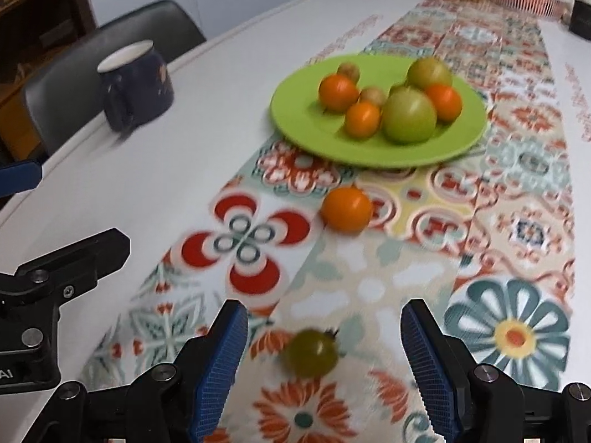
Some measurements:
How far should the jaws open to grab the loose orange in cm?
About 3.5 cm.
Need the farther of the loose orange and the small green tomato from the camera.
The loose orange is further away.
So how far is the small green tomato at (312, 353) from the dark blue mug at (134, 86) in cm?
Looks like 34.3 cm.
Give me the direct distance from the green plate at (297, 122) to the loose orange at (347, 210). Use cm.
The distance is about 12.7 cm.
